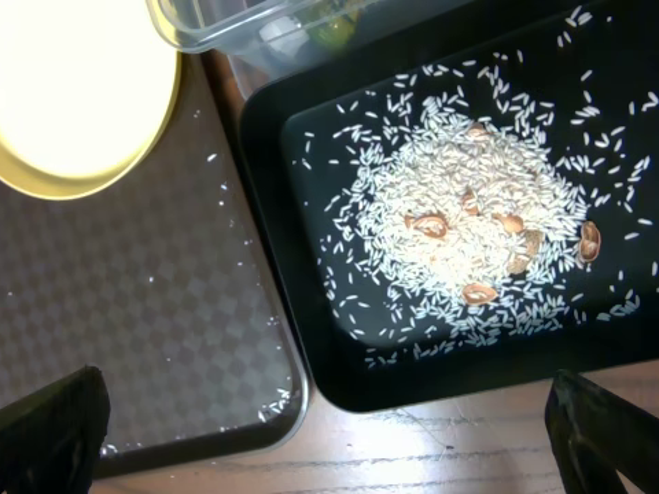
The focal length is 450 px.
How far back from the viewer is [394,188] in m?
0.263

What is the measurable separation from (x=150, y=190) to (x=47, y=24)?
138mm

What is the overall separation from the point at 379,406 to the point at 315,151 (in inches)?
6.05

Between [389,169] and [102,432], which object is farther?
[389,169]

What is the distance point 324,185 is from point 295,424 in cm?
15.4

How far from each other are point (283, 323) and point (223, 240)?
67mm

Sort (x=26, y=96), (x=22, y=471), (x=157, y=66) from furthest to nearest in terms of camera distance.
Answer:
(x=26, y=96), (x=157, y=66), (x=22, y=471)

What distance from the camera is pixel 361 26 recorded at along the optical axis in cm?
23.3

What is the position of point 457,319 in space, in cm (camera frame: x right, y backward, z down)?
(7.6, -26.5, 4.3)

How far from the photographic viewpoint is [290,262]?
0.268 m

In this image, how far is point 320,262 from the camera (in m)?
0.280

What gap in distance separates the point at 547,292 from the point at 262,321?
17.3cm

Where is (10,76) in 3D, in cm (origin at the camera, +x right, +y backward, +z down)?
(-23.0, -31.3, -12.3)

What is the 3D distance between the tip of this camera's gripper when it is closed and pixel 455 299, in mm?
185

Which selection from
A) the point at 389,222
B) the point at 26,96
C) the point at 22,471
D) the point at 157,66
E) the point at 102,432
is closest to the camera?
the point at 22,471

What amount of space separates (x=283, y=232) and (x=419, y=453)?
164mm

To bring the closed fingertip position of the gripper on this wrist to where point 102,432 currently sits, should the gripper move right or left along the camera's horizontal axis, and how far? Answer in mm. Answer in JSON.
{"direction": "left", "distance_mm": 47}

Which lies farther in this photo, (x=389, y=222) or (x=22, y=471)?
(x=389, y=222)

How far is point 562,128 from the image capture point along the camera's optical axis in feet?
0.783

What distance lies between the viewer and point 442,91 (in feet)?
0.824

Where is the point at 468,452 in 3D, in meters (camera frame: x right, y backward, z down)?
(0.086, -0.275, 0.127)

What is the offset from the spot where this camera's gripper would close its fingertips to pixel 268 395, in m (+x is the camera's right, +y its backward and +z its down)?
(-0.039, -0.204, 0.066)

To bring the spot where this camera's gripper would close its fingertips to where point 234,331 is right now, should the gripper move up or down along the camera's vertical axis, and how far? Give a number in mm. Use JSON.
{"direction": "down", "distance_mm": 22}

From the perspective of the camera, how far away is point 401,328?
273 millimetres

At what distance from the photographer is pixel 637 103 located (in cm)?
23.0

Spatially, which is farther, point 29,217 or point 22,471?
point 29,217

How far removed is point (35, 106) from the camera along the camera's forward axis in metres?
0.312
